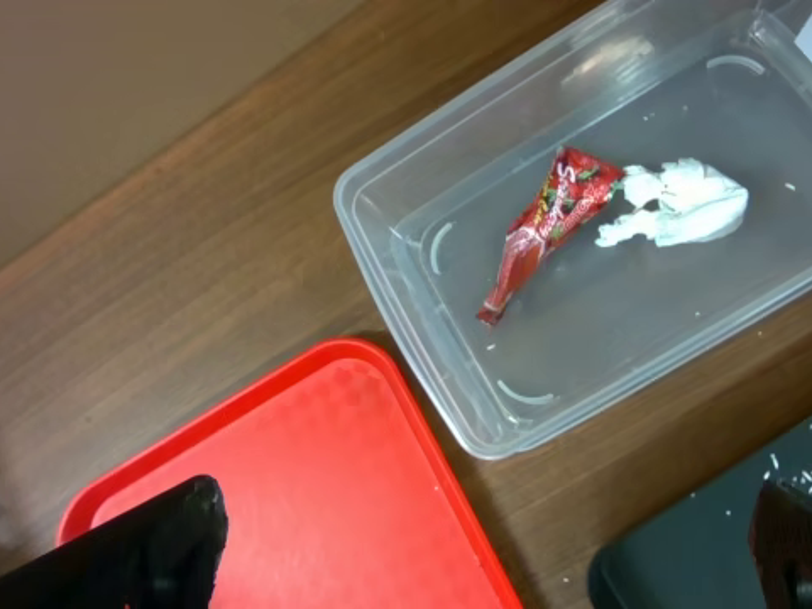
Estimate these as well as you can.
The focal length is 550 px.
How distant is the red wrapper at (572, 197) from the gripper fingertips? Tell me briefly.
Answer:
30.2 cm, roughly.
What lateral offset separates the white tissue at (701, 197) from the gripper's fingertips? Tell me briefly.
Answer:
About 13.3 cm right.
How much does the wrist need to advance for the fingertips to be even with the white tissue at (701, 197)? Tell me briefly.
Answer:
Still 27.1 cm.
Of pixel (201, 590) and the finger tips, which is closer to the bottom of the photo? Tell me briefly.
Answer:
Pixel (201, 590) is nearer the bottom of the photo than the finger tips.
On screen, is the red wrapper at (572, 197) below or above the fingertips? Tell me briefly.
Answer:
In the photo, the red wrapper at (572, 197) is above the fingertips.
